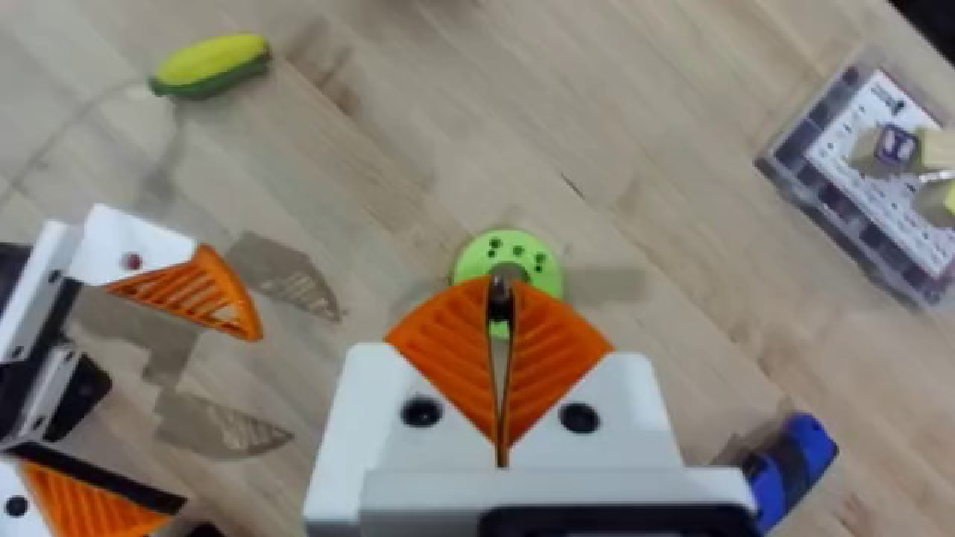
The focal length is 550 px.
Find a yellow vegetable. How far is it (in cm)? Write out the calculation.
Pixel: (212, 66)
Opposite edges: (149, 87), (268, 47)
Size in pixels = sqrt((268 - 149)**2 + (87 - 47)**2) = 126 px
Physical size ~ 9.9 cm
Distance from the camera = focal length * physical size / size in pixels = 550 * 9.9 / 126 = 43.2 cm
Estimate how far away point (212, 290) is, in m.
0.28
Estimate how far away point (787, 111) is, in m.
0.47
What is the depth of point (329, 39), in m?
0.45
